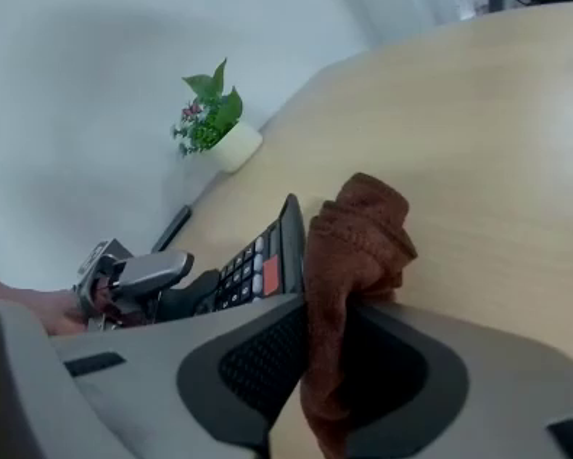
distance camera to the surface at x=340, y=122: 31.7 cm
the surface at x=470, y=109 / the surface at x=182, y=138 distance: 54.1 cm
farther of the surface at x=182, y=138 and the surface at x=376, y=217: The surface at x=182, y=138
which farther the surface at x=470, y=109 vs the surface at x=195, y=128: The surface at x=195, y=128
depth reading for the surface at x=193, y=115: 41.6 cm
